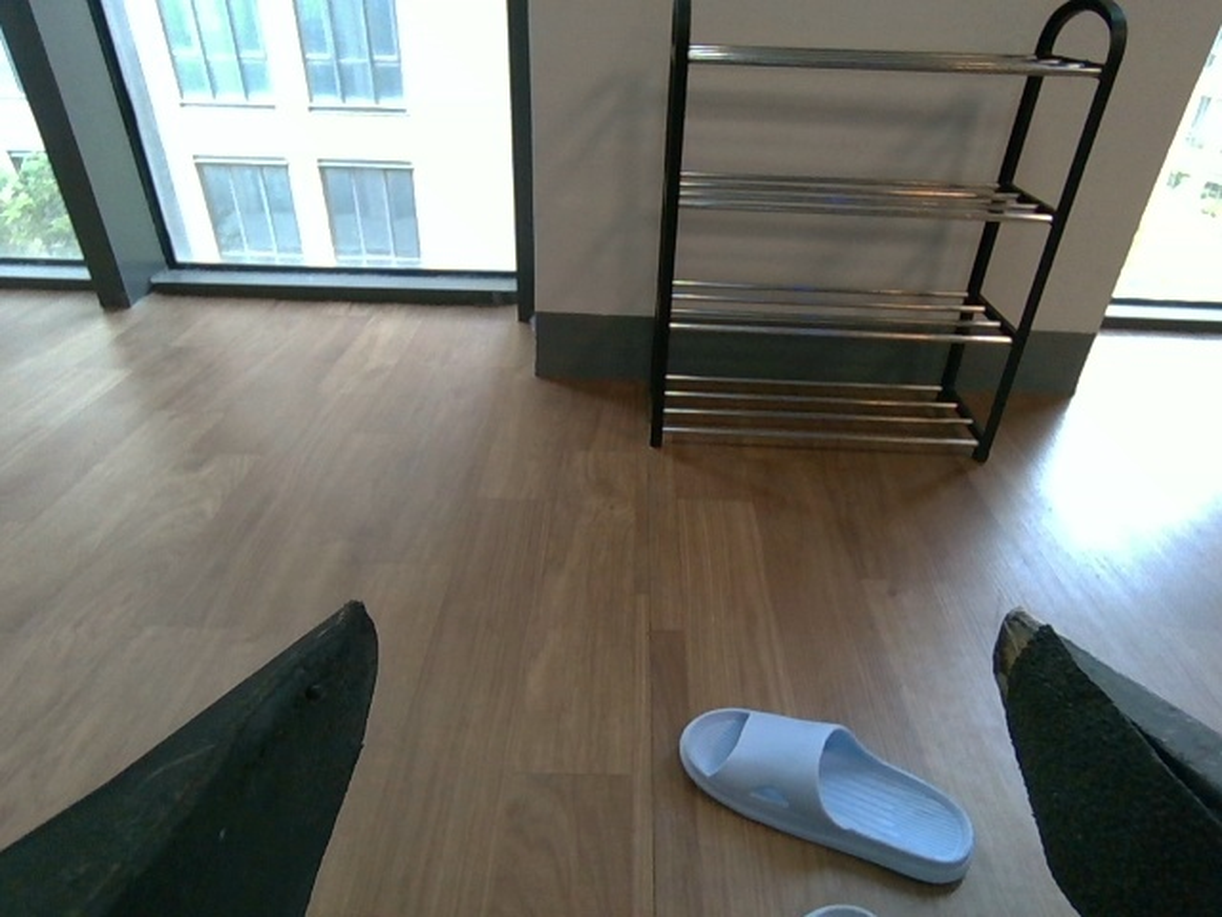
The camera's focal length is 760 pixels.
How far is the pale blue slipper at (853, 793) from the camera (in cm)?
60.3
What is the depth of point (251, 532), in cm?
94.5
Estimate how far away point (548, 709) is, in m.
0.720
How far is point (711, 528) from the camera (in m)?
0.963
